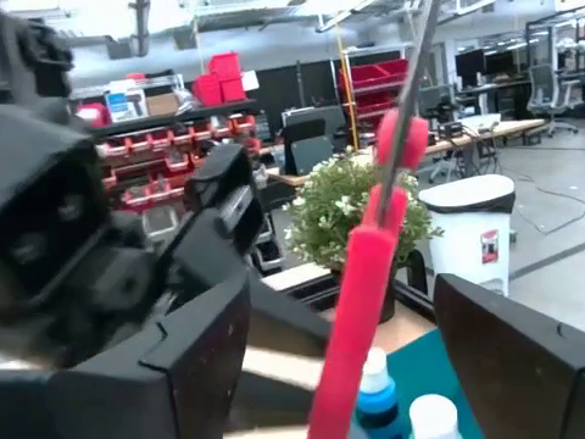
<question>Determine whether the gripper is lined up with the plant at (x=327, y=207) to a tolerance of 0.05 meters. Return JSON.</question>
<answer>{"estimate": false}</answer>
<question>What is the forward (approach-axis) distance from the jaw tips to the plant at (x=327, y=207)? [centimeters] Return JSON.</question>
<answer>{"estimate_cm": 33.4}</answer>
